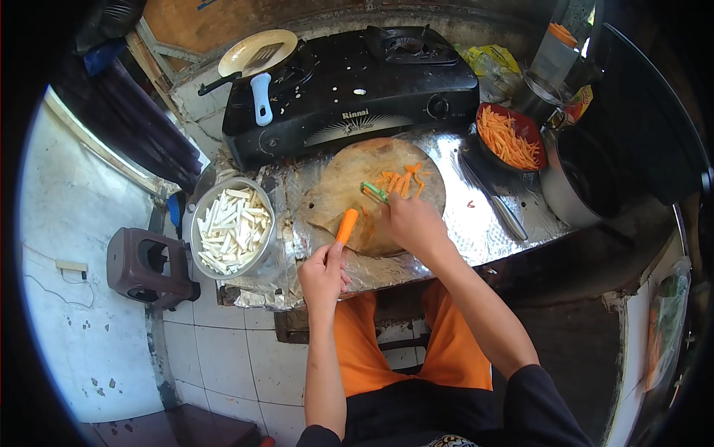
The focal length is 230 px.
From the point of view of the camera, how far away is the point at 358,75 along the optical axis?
401mm

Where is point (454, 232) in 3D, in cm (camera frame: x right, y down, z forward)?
(16.0, 1.5, 40.7)

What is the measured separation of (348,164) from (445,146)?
8.50 inches

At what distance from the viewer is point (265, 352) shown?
91.1 centimetres

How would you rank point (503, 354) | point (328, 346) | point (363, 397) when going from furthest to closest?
point (363, 397) → point (328, 346) → point (503, 354)

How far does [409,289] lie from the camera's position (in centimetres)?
94.8

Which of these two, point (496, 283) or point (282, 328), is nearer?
point (496, 283)

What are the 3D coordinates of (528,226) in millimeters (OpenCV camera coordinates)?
(339, 3, 401)

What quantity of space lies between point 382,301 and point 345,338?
534mm

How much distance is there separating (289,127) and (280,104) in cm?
6.0

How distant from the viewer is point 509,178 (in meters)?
0.437

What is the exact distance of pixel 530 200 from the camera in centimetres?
41.7

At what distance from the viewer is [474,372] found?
0.343 metres

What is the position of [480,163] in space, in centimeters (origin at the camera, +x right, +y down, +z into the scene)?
(24.5, -13.6, 45.1)

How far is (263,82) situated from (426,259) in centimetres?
42.1

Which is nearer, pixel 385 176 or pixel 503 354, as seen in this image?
pixel 503 354

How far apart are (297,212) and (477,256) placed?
1.176 ft

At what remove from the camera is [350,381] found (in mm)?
362

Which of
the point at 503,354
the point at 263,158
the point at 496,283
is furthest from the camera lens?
the point at 496,283

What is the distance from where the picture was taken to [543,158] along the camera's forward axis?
387 mm

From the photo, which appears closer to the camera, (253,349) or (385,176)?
(385,176)

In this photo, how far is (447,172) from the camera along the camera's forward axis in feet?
1.465

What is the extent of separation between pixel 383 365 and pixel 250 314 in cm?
85.7
